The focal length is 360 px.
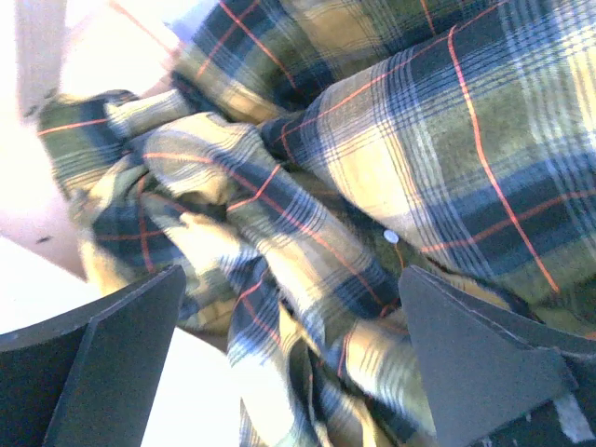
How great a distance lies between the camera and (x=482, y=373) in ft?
0.282

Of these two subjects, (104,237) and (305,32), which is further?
(305,32)

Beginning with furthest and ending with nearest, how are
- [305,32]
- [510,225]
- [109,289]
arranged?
[305,32] → [109,289] → [510,225]

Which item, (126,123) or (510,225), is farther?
(126,123)

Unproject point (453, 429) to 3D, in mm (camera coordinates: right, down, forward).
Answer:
(44, 57, 102)

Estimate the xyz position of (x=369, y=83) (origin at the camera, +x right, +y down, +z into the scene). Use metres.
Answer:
(0.040, -0.086, 0.213)

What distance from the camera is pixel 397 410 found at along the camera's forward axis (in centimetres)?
19.9

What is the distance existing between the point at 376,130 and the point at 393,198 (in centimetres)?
4.0

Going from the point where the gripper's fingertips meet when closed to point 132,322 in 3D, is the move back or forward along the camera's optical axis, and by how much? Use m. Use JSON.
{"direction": "back", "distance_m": 0.044}

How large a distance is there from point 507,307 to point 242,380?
179mm

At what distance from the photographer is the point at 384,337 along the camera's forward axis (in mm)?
220

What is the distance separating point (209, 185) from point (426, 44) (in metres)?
0.161

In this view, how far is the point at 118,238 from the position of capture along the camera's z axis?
0.268 metres

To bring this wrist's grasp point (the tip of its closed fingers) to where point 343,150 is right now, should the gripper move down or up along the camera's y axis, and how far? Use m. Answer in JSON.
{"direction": "up", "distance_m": 0.067}

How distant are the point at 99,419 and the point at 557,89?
193 millimetres

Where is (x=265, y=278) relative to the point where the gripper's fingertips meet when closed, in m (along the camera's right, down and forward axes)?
(-0.021, 0.018, 0.112)

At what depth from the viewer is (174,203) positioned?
26.7 centimetres

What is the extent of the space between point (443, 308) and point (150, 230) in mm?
240

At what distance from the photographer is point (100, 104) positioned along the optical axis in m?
0.274

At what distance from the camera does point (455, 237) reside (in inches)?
7.49

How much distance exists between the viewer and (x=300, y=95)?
1.098 ft

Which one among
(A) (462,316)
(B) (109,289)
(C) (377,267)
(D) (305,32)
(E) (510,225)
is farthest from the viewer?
(D) (305,32)

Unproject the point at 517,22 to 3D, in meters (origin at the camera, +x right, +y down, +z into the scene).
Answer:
(0.090, -0.086, 0.149)

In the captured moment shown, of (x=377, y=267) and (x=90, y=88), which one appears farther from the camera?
(x=90, y=88)

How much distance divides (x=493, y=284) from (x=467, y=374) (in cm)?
11.3

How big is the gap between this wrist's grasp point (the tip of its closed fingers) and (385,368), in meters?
0.096

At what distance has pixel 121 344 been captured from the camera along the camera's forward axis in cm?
9.9
